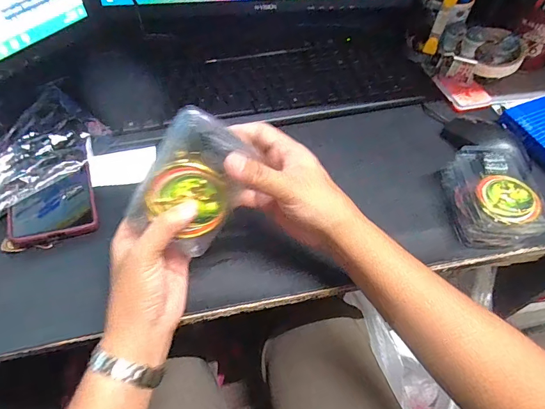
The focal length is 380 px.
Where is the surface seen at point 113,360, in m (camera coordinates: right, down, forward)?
(-0.118, 0.117, 0.284)

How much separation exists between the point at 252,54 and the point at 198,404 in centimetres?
47.6

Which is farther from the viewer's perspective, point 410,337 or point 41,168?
point 41,168

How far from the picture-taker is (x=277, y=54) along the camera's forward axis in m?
0.555

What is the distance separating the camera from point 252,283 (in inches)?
15.23

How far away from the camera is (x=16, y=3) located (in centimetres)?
39.0

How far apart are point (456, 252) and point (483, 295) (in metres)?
0.215

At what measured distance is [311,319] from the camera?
1.839ft

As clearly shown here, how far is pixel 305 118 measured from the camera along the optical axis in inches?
20.38

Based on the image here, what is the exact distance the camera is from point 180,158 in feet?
0.975

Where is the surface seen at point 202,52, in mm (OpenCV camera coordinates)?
(-98, -213, 536)

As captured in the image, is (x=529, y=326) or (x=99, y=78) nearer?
(x=99, y=78)

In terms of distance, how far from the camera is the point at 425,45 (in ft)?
1.948

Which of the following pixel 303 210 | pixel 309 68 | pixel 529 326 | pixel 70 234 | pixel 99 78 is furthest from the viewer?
pixel 529 326

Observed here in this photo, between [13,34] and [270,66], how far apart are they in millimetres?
303

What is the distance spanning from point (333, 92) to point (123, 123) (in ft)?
0.923

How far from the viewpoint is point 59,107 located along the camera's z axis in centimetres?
42.1

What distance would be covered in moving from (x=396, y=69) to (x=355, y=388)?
44.5 centimetres

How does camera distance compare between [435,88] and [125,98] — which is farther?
[435,88]

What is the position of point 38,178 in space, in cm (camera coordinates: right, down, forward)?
(-24.1, -2.7, 39.4)

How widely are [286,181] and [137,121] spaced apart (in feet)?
0.863

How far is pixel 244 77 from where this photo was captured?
52.4cm

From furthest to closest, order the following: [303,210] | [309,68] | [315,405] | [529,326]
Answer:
[529,326], [309,68], [315,405], [303,210]
